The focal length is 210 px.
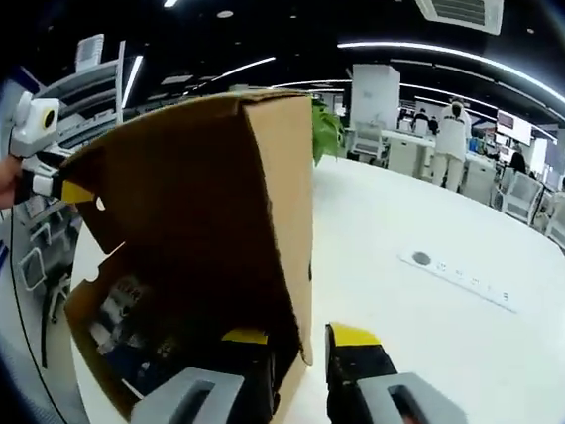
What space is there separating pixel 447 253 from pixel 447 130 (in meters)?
2.313

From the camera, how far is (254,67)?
4.836 m

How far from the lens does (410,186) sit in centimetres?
69.7

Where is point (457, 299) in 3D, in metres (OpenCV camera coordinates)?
(0.282, 0.138, 0.230)

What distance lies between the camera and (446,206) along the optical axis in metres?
0.543

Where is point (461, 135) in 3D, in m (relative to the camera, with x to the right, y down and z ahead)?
(1.980, -0.923, 1.608)

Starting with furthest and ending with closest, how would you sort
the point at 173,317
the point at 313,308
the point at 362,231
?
the point at 362,231, the point at 313,308, the point at 173,317

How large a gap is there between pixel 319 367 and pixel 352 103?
5564 mm

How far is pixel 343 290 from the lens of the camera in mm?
285

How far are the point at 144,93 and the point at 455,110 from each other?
6668 millimetres

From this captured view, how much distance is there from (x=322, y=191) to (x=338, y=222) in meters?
0.193

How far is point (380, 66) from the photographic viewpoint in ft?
12.674

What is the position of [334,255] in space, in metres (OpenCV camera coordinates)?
(0.092, 0.077, 0.359)

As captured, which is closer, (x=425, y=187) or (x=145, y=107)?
(x=425, y=187)

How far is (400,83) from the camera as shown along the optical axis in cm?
449.4

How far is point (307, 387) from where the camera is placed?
16.0 cm

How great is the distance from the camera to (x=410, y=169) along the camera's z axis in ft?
8.330

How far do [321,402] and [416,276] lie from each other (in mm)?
258

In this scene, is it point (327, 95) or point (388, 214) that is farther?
point (327, 95)

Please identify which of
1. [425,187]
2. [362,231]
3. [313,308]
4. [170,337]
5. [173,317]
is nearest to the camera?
[170,337]

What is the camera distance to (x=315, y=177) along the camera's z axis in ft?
2.471

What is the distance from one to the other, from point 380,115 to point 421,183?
15.225 ft

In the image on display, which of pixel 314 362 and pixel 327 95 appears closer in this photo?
pixel 314 362
